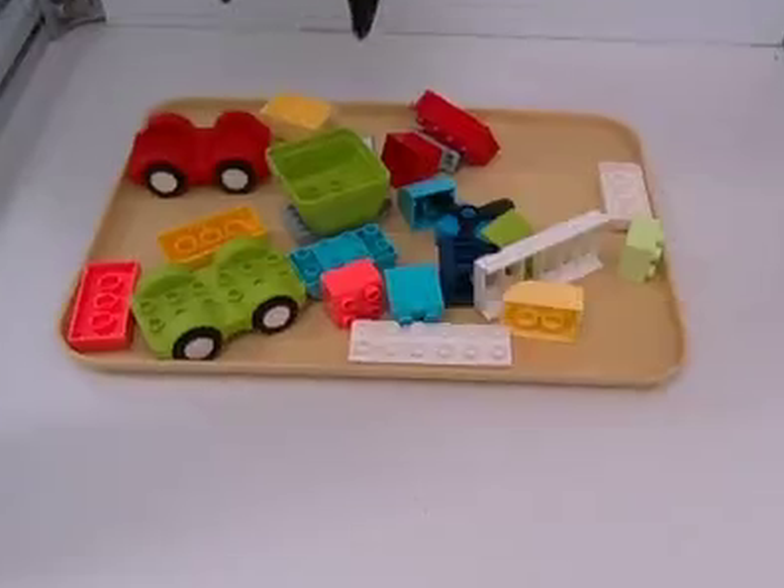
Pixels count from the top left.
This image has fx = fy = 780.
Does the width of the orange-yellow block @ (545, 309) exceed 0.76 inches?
yes
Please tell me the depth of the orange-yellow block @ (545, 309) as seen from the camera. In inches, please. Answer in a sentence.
Measured from the camera, the orange-yellow block @ (545, 309) is 18.5 inches away.
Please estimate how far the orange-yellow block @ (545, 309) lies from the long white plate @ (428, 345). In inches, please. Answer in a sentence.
As the crow flies, the orange-yellow block @ (545, 309) to the long white plate @ (428, 345) is 2.9 inches.
